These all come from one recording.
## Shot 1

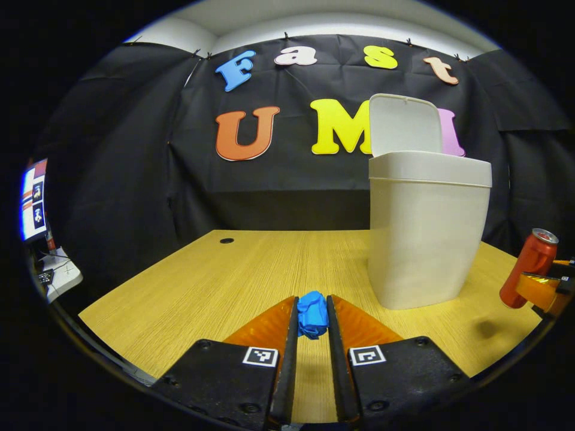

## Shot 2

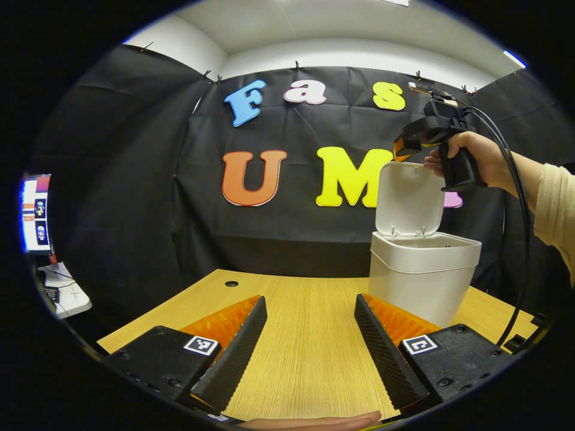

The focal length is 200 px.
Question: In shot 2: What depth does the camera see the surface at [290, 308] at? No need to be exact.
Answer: 47 cm

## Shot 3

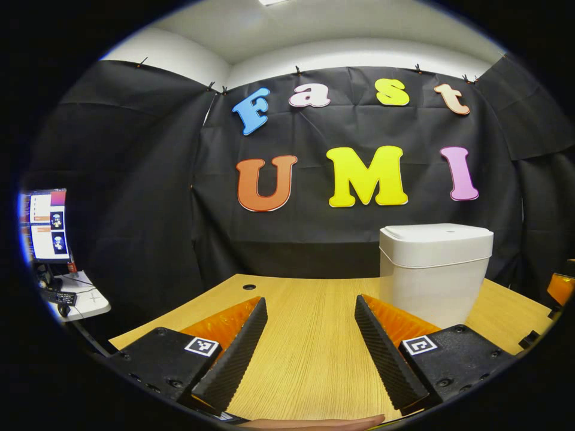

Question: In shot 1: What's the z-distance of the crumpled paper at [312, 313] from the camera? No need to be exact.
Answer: 11 cm

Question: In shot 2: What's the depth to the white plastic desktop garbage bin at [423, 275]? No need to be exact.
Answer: 20 cm

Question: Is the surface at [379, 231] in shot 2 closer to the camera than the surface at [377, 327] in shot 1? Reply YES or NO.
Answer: NO

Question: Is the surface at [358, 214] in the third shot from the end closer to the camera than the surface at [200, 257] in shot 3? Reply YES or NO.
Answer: YES

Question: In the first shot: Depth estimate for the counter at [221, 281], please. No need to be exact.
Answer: 37 cm

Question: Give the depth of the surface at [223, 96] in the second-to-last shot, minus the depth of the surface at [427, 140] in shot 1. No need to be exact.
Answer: 50 cm

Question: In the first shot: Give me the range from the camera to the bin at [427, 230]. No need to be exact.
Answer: 19 cm

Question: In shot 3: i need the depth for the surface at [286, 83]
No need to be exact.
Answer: 82 cm

